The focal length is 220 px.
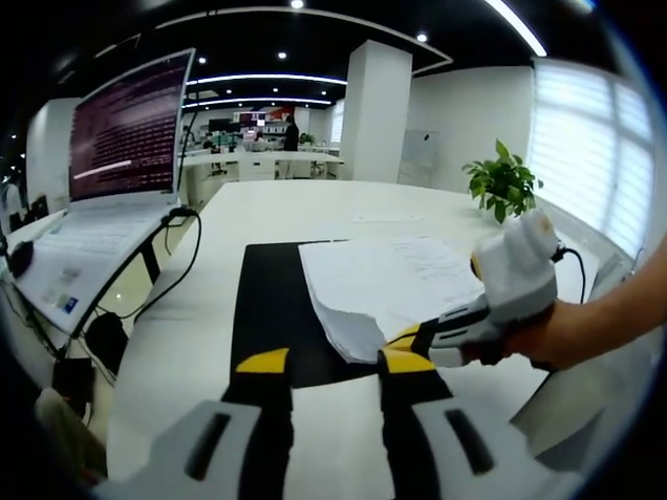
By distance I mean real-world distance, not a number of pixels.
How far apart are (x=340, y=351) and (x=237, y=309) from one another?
6.01 inches

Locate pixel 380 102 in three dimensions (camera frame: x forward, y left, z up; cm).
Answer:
(240.5, -61.3, 196.1)

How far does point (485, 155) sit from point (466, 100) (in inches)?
37.29

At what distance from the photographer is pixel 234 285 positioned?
32.2 cm

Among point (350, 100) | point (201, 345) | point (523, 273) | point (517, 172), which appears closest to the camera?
point (523, 273)

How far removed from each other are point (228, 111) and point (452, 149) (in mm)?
6417

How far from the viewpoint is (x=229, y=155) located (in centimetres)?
236.5

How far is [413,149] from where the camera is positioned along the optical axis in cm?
320.3

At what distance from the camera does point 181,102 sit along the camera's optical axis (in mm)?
200

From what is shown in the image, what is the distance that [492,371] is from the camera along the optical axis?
19.8cm

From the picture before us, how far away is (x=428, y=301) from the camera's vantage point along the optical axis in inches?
12.38

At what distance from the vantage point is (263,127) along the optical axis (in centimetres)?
427.4

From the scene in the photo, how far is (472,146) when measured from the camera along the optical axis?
229.8 centimetres

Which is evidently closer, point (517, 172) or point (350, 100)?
point (517, 172)

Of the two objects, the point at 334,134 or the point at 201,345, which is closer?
the point at 201,345

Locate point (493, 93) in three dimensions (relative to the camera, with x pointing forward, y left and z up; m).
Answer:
(1.731, -2.071, 2.037)

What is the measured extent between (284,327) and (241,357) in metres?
0.07

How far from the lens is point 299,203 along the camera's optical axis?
722 millimetres

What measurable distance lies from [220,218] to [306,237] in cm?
27.5

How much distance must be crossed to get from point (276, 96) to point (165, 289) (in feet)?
22.89

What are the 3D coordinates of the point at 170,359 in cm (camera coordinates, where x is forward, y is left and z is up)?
(18.4, 19.4, -12.9)

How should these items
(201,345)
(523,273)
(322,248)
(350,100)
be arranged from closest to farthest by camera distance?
1. (523,273)
2. (201,345)
3. (322,248)
4. (350,100)

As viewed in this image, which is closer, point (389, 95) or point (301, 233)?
point (301, 233)
